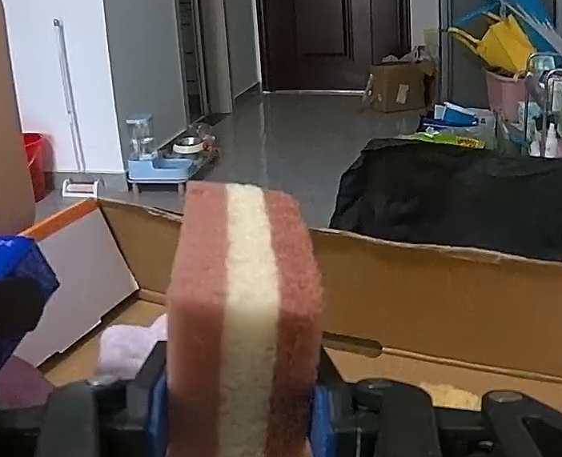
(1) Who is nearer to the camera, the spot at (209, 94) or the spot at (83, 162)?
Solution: spot at (83, 162)
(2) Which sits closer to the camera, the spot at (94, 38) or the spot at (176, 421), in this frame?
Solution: spot at (176, 421)
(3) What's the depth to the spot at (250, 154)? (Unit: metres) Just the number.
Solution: 3.22
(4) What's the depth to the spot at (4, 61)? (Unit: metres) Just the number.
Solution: 0.38
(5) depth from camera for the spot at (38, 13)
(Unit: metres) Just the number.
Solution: 2.47
